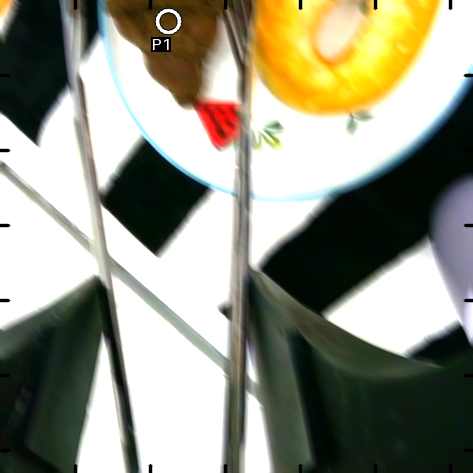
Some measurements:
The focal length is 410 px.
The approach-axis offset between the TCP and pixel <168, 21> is 0.12 metres.
